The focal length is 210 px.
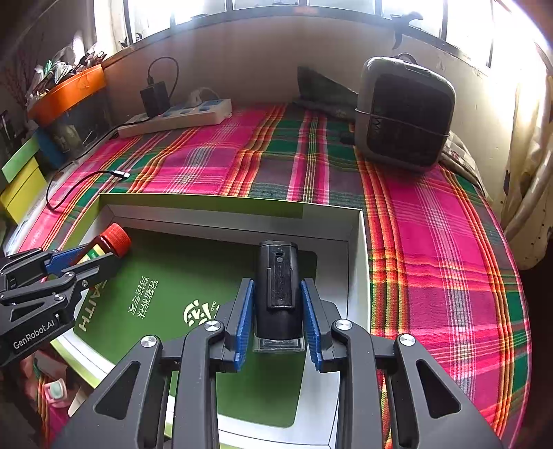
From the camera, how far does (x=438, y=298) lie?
12.3 cm

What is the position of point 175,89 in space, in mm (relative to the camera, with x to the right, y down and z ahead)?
(-227, -322, 363)

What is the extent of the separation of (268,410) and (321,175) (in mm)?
210

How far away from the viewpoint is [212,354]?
0.067 meters

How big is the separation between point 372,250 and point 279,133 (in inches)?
8.39

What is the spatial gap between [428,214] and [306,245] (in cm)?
14.1

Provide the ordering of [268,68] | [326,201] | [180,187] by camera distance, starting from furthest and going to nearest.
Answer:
[268,68]
[180,187]
[326,201]

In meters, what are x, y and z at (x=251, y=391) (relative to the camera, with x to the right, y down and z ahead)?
(-0.013, 0.090, 0.095)

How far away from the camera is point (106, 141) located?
1.185 feet

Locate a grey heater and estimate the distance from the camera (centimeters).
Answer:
(404, 111), 16.9 centimeters

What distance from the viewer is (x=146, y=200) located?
15.7 centimetres

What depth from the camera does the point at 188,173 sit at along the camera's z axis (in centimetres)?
22.5

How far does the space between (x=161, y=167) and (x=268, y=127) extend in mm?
167

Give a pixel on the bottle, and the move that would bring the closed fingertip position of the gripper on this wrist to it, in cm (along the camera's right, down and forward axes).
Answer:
[112, 238], offset (-13.4, -3.1, 0.8)

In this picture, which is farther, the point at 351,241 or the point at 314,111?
the point at 314,111

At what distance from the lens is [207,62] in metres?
0.317

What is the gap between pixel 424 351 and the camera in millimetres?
55

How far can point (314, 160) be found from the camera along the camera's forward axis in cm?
22.6

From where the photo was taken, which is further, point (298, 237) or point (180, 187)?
point (180, 187)
